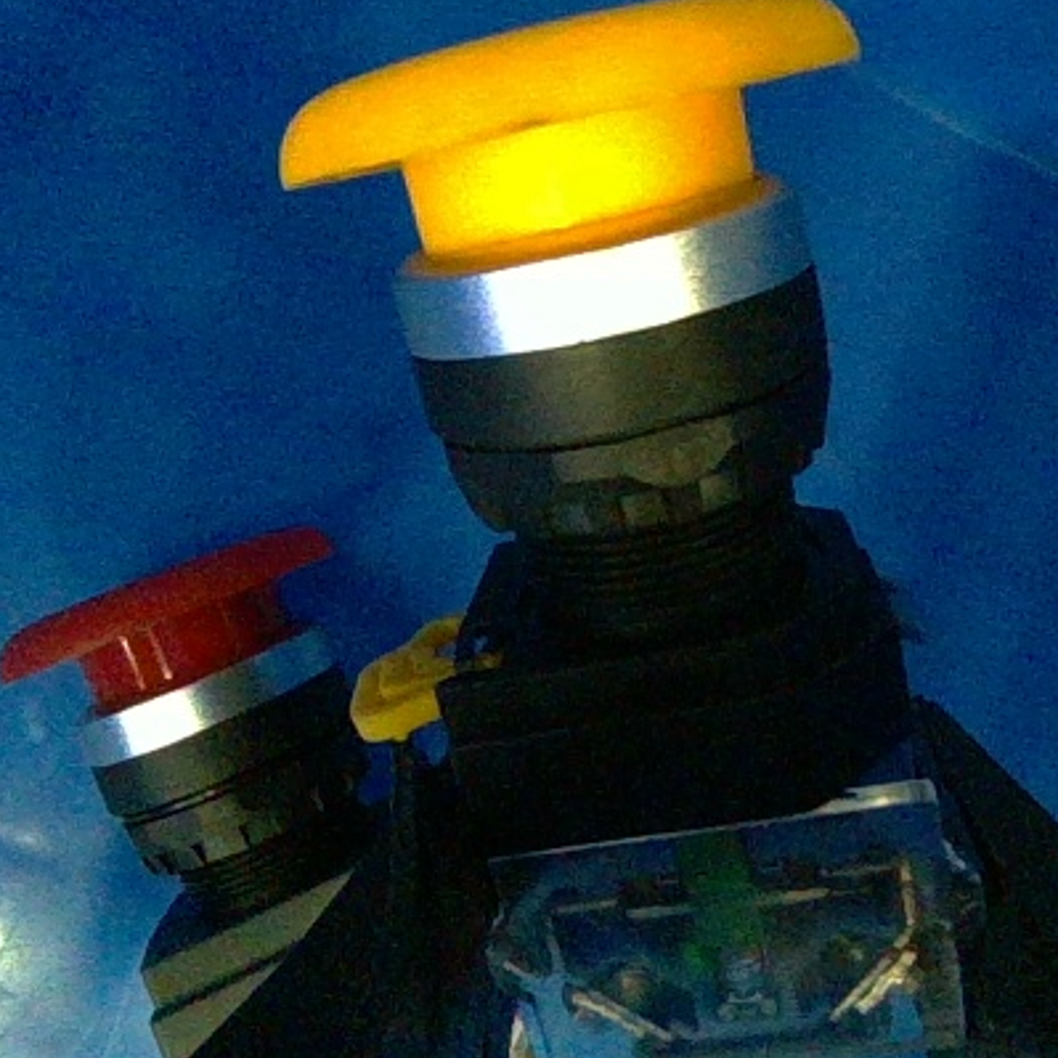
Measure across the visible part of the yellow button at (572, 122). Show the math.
Actual size: about 1.3 cm
Endpoints: (550, 25), (599, 240)
Size in pixels = sqrt((599 - 550)^2 + (240 - 25)^2) = 221 px
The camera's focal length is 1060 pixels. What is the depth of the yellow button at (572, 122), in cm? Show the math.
Distance = focal length * actual size / size in pixels = 1060 * 1.3 / 221 = 6.2 cm
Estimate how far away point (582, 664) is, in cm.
7.6
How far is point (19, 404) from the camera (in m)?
0.141
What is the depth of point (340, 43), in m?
0.159
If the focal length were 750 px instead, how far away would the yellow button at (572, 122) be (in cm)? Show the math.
Distance = focal length * actual size / size in pixels = 750 * 1.3 / 221 = 4.4 cm
